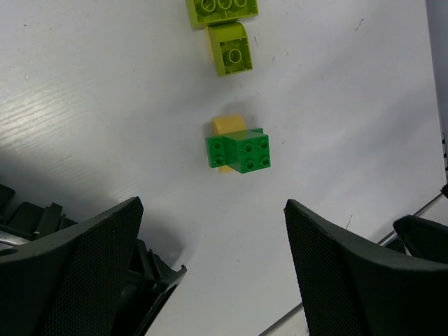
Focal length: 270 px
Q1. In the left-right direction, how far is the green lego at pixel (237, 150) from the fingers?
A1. Right by 1.8 cm

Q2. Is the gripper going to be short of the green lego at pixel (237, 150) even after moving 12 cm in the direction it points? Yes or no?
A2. No

